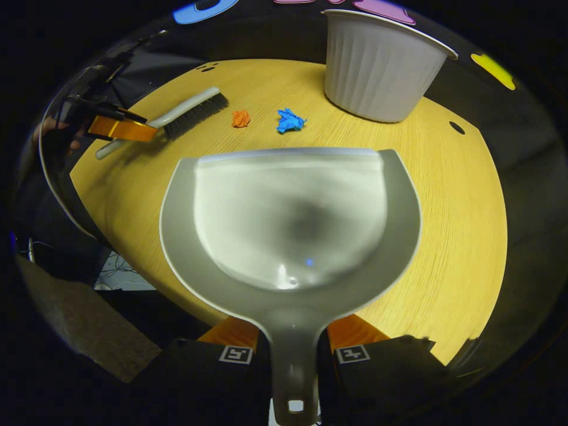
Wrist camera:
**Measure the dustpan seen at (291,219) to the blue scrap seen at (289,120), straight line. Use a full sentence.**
The straight-line distance between the dustpan seen at (291,219) and the blue scrap seen at (289,120) is 19.7 centimetres.

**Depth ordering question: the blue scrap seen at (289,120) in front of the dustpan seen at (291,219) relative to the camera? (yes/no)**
No

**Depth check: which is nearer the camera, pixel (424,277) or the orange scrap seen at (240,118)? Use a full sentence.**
For pixel (424,277) versus the orange scrap seen at (240,118), closer to the camera is pixel (424,277).

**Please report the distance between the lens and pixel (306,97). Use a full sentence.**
From where the picture was taken, pixel (306,97) is about 32.7 centimetres away.

